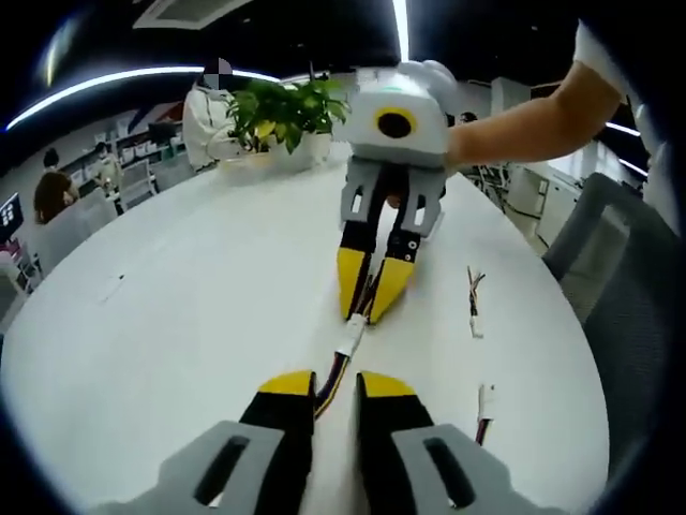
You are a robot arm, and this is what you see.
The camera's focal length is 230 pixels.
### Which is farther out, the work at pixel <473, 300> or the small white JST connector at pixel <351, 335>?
The work.

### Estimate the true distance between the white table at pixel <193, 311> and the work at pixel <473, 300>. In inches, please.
Around 10 in.

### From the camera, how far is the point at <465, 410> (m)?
Around 0.11 m.

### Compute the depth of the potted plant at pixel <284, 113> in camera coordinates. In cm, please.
Around 49 cm.

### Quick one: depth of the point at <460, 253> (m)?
Around 0.25 m.

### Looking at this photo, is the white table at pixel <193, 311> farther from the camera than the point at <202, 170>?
No.

